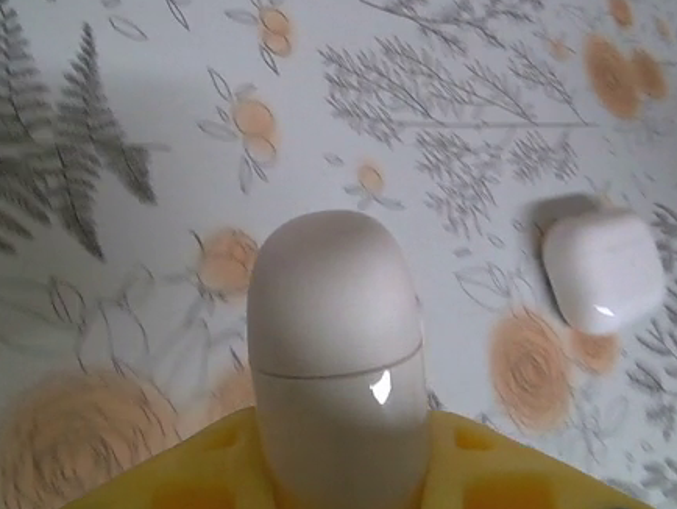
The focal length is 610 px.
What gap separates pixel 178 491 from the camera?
6.9 cm

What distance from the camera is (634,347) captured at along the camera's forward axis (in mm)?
254

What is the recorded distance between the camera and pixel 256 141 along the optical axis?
174 millimetres

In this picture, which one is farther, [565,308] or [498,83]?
[498,83]

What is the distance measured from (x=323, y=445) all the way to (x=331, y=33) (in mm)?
165

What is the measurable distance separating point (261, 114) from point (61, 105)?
0.182 ft

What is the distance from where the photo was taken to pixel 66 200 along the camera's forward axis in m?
0.14

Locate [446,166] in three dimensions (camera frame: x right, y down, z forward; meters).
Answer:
(0.039, -0.032, 0.217)

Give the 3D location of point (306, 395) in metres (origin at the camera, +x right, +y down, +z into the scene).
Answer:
(-0.003, 0.015, 0.065)

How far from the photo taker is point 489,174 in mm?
230

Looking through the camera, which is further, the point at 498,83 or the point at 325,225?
the point at 498,83

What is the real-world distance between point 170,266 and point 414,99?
4.40 inches

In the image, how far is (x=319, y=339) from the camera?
6.4 centimetres

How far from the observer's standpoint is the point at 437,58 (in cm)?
23.0

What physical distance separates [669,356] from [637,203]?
7.1 cm

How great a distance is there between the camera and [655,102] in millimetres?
326

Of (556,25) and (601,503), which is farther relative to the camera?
(556,25)

